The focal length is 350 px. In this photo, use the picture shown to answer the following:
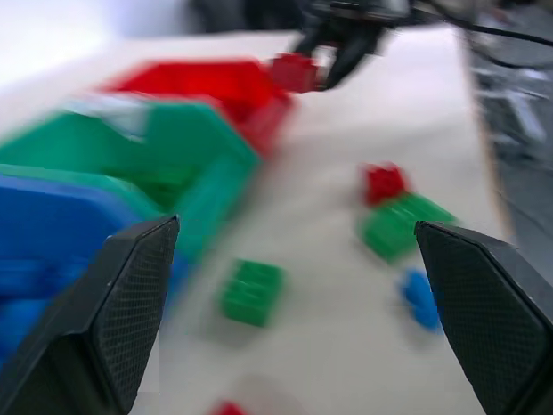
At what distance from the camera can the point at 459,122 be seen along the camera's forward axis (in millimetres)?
366

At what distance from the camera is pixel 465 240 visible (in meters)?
0.079

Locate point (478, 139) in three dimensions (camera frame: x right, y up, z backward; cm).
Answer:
(19.5, 6.6, -33.8)

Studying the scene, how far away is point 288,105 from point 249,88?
50mm

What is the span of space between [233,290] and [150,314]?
0.433ft

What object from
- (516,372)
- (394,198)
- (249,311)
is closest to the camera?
(516,372)

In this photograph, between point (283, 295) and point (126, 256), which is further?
point (283, 295)

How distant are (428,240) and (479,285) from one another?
25 mm

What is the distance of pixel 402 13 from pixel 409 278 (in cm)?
21.0

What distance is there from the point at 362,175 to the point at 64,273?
0.240 metres

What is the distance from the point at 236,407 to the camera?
16.5cm

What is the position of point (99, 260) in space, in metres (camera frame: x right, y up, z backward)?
(-0.035, -0.010, -0.068)

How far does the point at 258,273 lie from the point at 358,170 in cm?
14.9

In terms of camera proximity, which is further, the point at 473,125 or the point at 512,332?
the point at 473,125

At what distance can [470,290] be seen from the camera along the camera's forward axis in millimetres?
75

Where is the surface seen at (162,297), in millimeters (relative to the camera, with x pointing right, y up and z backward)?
(-28, -22, -87)

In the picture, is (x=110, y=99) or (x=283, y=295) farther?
(x=110, y=99)

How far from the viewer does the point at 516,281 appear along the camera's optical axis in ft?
0.210

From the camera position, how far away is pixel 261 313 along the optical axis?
7.76 inches

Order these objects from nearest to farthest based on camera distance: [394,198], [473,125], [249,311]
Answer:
[249,311] < [394,198] < [473,125]

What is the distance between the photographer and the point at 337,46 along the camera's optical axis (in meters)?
0.310

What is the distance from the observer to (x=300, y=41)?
321mm

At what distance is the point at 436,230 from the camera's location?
0.092 m
